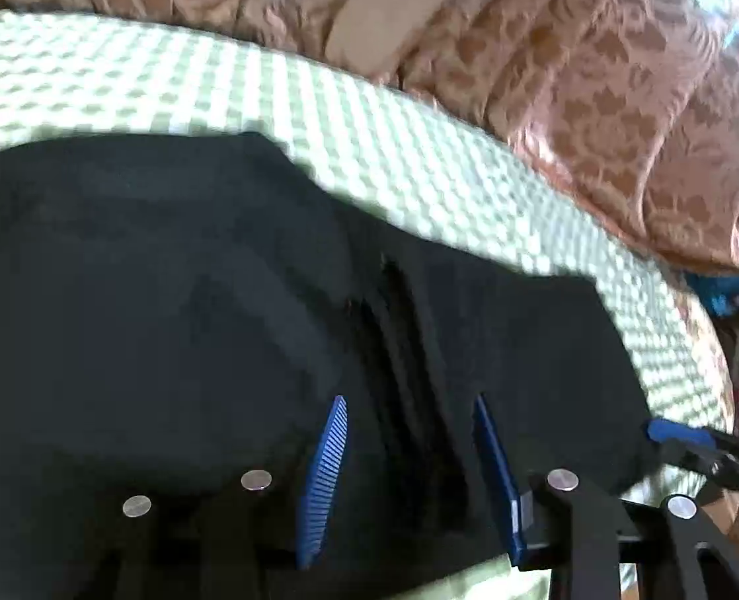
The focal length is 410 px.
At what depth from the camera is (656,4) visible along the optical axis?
33.0cm

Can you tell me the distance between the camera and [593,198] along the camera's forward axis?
611 mm

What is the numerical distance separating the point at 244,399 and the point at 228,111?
0.243 m

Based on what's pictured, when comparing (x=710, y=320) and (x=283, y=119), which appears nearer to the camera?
(x=283, y=119)

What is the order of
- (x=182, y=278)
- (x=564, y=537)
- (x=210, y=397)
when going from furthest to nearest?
(x=182, y=278) > (x=210, y=397) > (x=564, y=537)

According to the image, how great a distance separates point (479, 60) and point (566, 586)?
1.865ft

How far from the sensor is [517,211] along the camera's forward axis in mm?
464

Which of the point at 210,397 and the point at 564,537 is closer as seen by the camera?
the point at 564,537

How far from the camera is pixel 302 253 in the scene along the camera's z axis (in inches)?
8.09

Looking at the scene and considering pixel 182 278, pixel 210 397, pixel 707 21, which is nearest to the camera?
pixel 210 397

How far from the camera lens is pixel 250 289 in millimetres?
191

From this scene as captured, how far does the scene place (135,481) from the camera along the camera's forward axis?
0.124m

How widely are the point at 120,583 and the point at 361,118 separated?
0.419 meters

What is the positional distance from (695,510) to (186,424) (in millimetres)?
166

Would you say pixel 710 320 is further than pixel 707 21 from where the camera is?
Yes

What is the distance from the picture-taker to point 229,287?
190mm

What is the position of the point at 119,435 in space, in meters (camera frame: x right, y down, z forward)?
(-0.099, 0.051, 0.131)

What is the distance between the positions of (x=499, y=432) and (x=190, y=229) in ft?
0.553

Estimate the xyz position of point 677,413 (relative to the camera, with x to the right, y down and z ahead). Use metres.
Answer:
(0.398, 0.149, 0.406)

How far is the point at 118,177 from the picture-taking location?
0.177 meters

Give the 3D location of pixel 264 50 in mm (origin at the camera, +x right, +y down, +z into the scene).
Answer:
(-126, -282, 392)

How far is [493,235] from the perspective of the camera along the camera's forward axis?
39.4cm

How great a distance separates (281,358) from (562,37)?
0.516m
